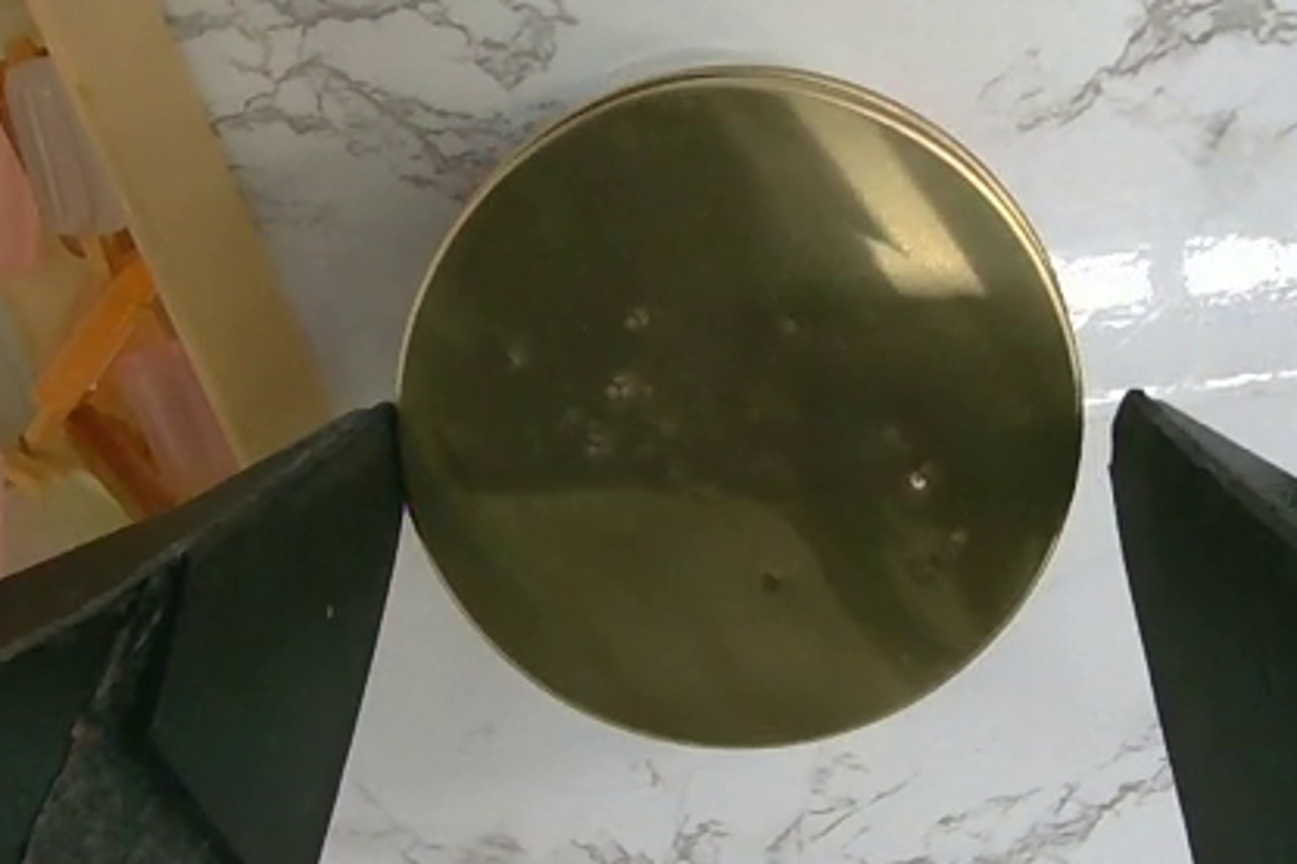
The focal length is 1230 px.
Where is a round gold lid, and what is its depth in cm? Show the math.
Position in the image: (743, 400)
Edge pixels: (400, 407), (1080, 407)
Span in the image = 1080 - 400 = 680 px
Physical span ≈ 7.7 cm
Distance from the camera = focal length · physical span / span in the image = 1230 · 7.7 / 680 = 13.9 cm
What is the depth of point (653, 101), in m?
0.13
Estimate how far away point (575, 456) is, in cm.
14.0
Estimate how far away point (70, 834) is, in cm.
7.7
